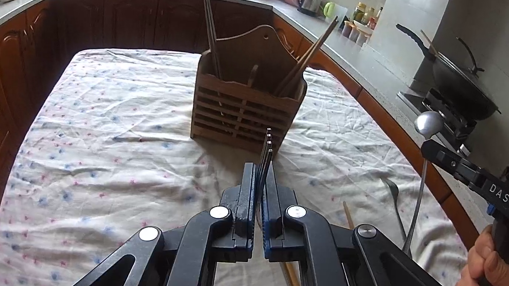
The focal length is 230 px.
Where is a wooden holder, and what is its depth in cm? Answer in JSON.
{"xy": [246, 108], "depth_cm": 31.6}
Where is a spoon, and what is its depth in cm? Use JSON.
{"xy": [429, 122], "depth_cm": 18.0}
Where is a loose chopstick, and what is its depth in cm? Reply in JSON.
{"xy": [348, 215], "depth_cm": 30.6}
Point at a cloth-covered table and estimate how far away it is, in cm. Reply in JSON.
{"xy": [100, 126], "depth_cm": 30.7}
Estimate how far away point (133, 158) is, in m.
0.286
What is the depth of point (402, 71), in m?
0.856
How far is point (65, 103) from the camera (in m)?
0.313
